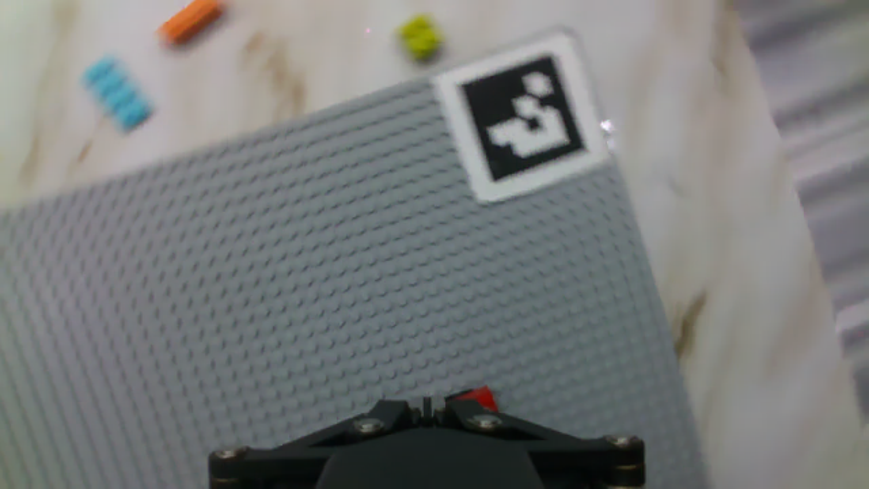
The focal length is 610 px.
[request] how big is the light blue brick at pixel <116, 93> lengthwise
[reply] around 3.3 cm
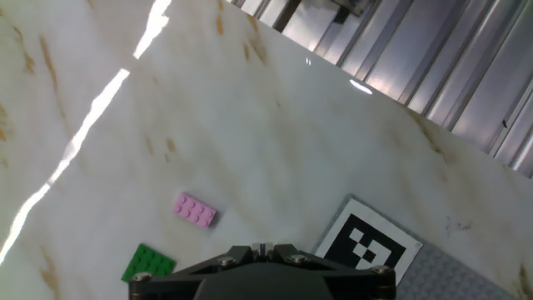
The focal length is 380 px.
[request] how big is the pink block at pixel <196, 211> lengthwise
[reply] around 3.1 cm
